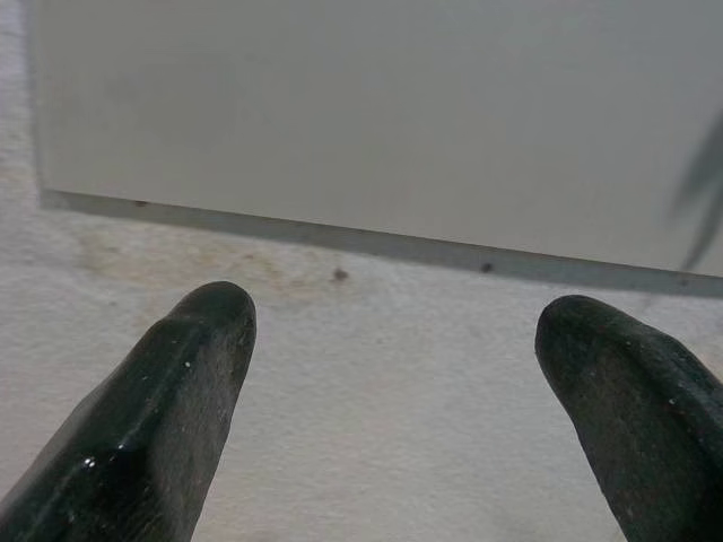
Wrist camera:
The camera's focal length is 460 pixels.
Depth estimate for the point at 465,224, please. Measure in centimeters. 14.4
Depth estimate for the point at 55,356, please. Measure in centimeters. 15.2
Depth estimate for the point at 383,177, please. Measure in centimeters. 13.5
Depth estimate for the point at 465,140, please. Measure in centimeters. 13.2
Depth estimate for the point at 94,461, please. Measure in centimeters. 5.3
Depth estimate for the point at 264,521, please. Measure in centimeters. 19.9
